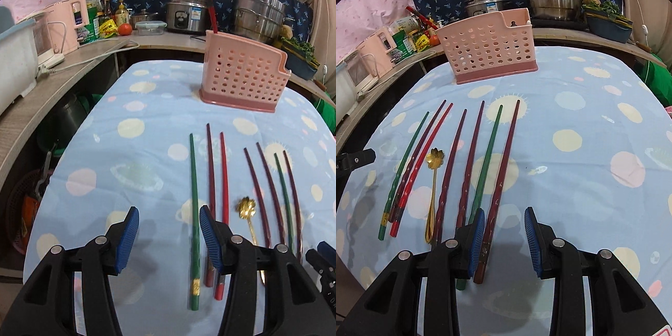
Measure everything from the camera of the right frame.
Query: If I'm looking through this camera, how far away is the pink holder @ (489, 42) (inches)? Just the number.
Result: 9.4
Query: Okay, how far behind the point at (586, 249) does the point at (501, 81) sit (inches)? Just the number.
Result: 6.6
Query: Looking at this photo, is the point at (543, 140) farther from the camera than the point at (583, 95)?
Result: No.
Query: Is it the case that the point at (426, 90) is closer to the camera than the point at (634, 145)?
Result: No.
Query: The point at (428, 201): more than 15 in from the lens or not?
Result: No.
